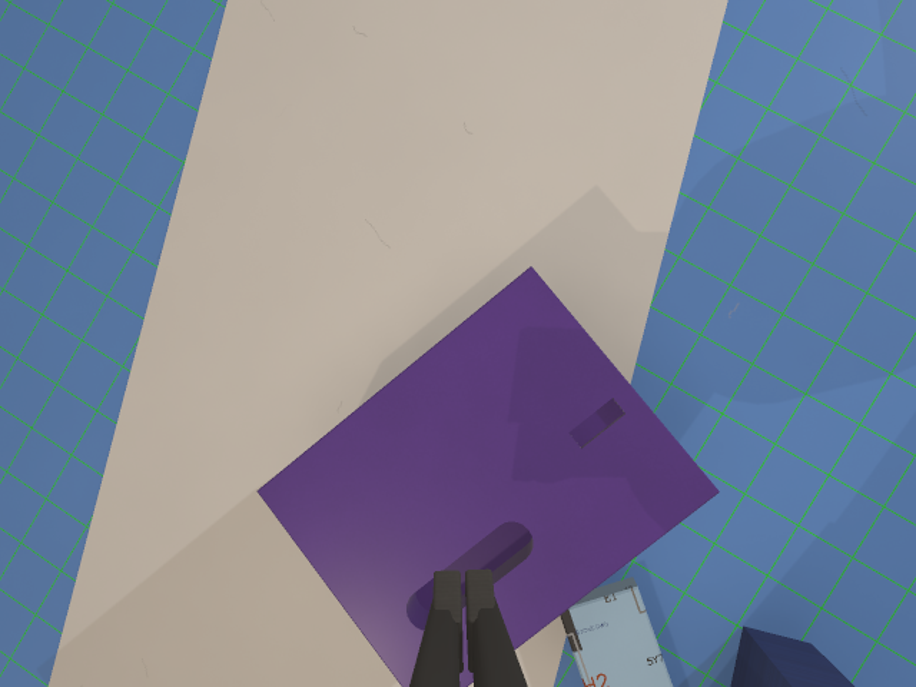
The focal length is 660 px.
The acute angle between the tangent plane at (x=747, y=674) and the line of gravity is 0 degrees.
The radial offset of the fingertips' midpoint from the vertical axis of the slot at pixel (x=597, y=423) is 4.8cm.
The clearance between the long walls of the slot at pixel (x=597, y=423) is 0.6cm.
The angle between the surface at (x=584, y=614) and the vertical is 90 degrees.
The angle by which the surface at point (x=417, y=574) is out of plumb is 90 degrees.
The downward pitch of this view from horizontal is 83 degrees.
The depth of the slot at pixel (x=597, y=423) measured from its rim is 0.3cm.
